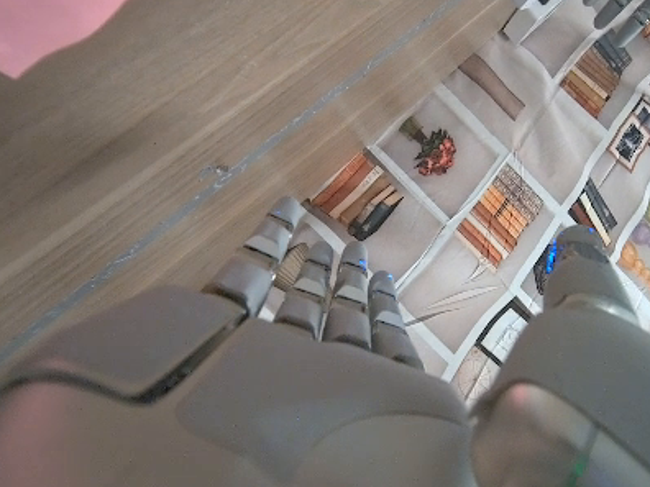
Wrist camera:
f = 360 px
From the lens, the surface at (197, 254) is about 42.9 centimetres away.
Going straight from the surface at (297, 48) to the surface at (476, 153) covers 51.2 centimetres.
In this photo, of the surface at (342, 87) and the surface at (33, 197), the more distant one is the surface at (342, 87).
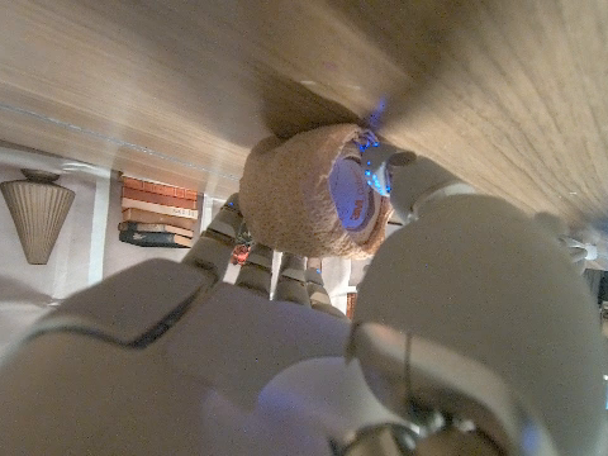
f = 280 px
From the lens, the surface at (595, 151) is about 10.8 centimetres away.
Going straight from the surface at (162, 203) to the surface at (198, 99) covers 44.8 centimetres.
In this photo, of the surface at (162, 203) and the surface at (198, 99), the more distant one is the surface at (162, 203).
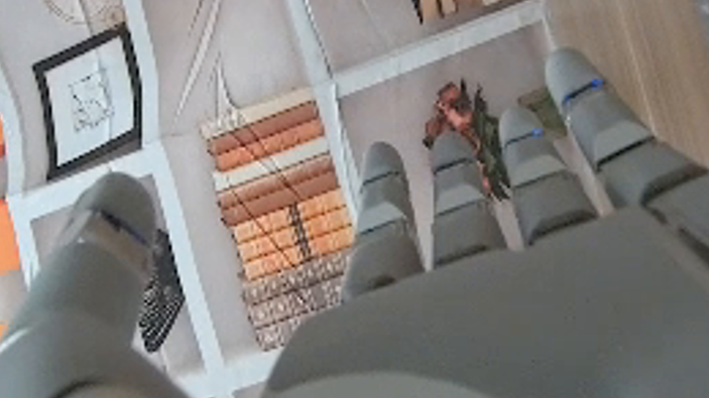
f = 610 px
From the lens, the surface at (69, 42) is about 54.9 centimetres away.
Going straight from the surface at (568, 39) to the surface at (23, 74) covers 47.8 centimetres.
